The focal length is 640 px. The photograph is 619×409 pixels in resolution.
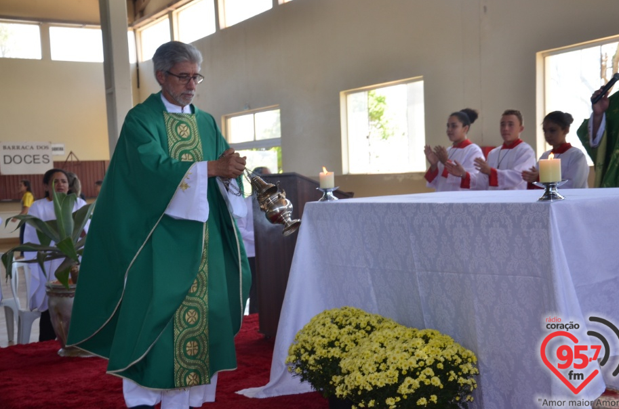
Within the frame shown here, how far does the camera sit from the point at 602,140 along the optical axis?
11.0ft

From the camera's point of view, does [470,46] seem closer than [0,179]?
Yes

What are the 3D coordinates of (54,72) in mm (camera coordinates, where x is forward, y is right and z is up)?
(14085, -5571, 2897)

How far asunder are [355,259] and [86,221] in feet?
6.69

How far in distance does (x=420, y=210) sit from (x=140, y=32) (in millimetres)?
13189

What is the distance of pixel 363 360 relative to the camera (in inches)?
82.4

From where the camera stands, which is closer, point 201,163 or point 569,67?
point 201,163

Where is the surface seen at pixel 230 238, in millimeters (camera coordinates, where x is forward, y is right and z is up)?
(2755, -337, -144)

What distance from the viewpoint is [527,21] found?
6445 millimetres

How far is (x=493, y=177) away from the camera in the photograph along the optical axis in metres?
4.76

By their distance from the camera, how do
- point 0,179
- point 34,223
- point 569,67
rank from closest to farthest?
point 34,223 → point 569,67 → point 0,179

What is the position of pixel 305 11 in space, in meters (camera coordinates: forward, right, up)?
(9.48, -0.06, 2.86)

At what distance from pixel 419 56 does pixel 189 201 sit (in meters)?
5.85

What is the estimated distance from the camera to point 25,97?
45.2ft

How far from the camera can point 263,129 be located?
10.9 metres

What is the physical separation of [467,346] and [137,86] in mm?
13445

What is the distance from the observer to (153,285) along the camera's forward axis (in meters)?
2.48

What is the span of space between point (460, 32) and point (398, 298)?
5449 millimetres

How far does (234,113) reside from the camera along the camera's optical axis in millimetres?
11363

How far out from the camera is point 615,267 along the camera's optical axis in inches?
79.4

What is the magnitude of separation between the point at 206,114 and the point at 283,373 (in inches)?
46.0

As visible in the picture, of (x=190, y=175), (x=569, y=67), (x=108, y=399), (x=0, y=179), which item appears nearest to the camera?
(x=190, y=175)
